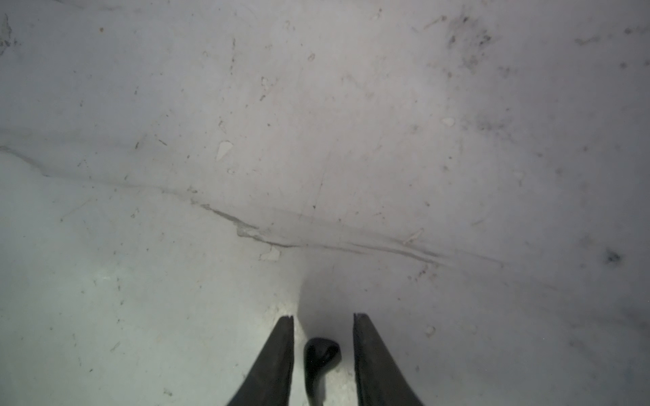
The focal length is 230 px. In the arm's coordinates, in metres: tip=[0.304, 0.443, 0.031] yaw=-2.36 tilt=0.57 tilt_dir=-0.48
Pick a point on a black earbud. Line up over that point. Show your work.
Black earbud: pixel (321, 355)
Going straight down, the gripper lands at: (326, 317)
Error right in the image ≈ -0.003 m
Error up in the image ≈ -0.016 m
Image right, in the arm's axes = (cos(yaw), sin(yaw)) = (cos(-2.36), sin(-2.36)) = (-0.710, -0.704)
Image up, in the arm's axes = (-sin(yaw), cos(yaw)) = (0.704, -0.710)
Move = error right × image right + error up × image up = -0.003 × (-0.710, -0.704) + (-0.016) × (0.704, -0.710) = (-0.009, 0.013) m
Goal = tip + move = (0.304, 0.443) + (-0.009, 0.013) = (0.295, 0.456) m
Distance to move = √((-0.009)² + 0.013²) = 0.016 m
Already lined up (within 0.02 m)? 0.016 < 0.02, so yes
